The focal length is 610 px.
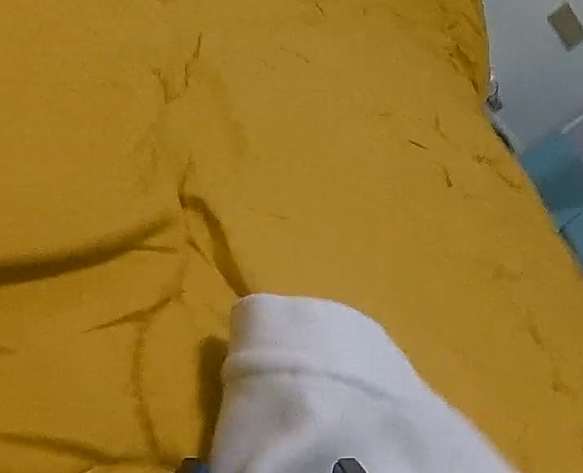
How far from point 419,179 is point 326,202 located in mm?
186

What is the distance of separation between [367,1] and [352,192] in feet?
2.325

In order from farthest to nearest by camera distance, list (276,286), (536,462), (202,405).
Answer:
(536,462) > (276,286) > (202,405)

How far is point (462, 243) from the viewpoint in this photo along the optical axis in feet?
1.555

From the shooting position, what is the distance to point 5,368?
0.134m

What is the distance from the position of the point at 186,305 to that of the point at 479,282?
0.304m

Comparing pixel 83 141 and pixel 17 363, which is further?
pixel 83 141

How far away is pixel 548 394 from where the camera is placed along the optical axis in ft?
1.377

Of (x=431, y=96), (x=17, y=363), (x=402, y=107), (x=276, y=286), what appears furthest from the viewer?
(x=431, y=96)

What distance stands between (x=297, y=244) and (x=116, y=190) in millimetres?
100

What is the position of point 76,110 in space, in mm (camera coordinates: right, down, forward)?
(-79, -49, 215)

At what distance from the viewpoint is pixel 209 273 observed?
22.0 cm

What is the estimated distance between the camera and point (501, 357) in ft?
1.273

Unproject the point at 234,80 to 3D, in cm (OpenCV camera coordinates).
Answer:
(-3.2, -8.8, 33.6)

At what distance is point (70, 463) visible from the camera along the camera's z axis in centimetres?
13.2

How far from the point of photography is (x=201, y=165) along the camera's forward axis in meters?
0.254

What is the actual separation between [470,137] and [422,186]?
0.383 m

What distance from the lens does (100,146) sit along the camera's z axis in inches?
8.32

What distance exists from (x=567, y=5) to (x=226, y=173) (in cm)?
208.7

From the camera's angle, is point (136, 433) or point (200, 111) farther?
point (200, 111)

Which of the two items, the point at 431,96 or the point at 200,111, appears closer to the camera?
the point at 200,111

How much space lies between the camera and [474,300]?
0.413 metres

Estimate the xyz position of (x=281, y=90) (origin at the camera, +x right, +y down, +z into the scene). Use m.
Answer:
(-0.006, -0.093, 0.382)
